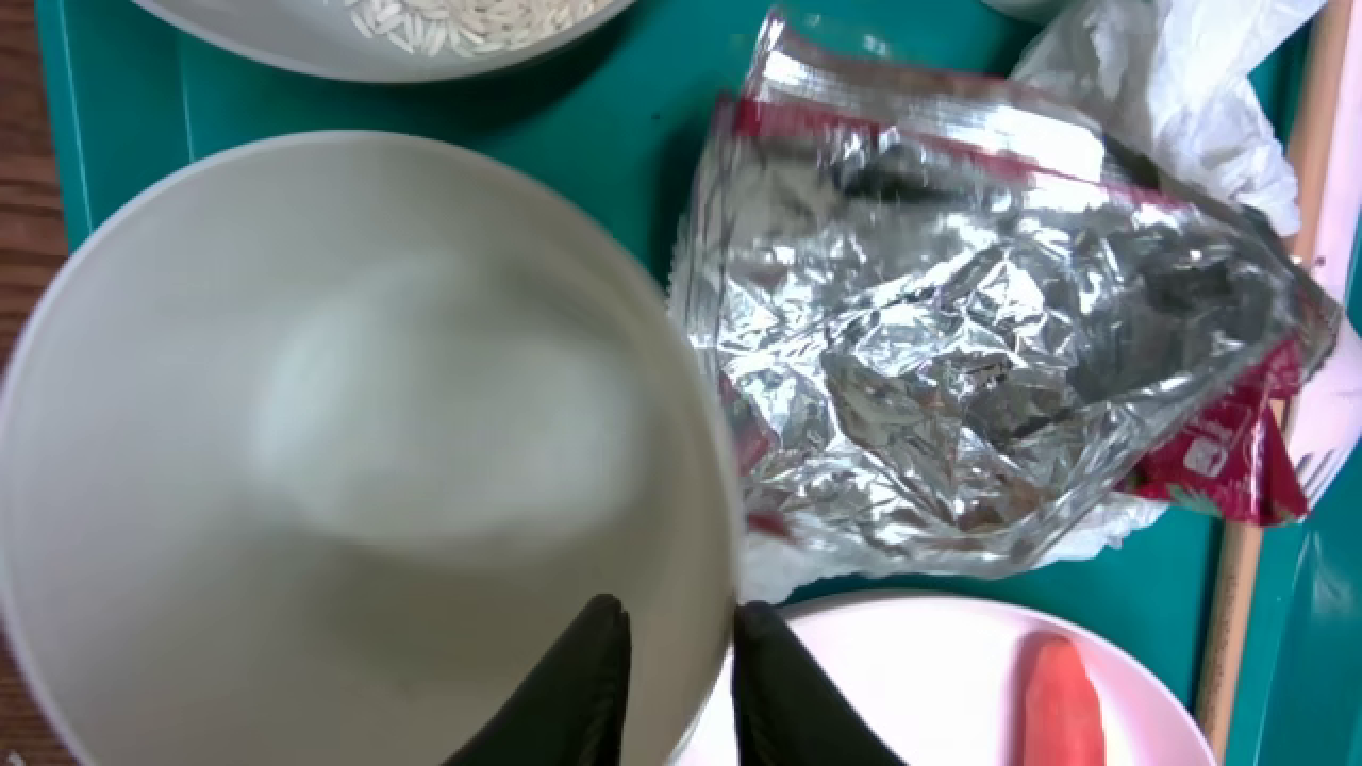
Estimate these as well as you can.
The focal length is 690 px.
### If each object's y is its pixel distance from the top edge of the image, which is nearer zero, the wrapper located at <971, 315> or the carrot?
The wrapper

### If the image were cropped to keep only x >= width / 2, would the wrapper be cut out?
No

### Swinging the camera left or right: which one points it more at the white bowl located at <362, 437>?
Left

### If the photo is trimmed a little at a time from the bottom, which of the wrapper or the carrot gets cut off first?
The carrot

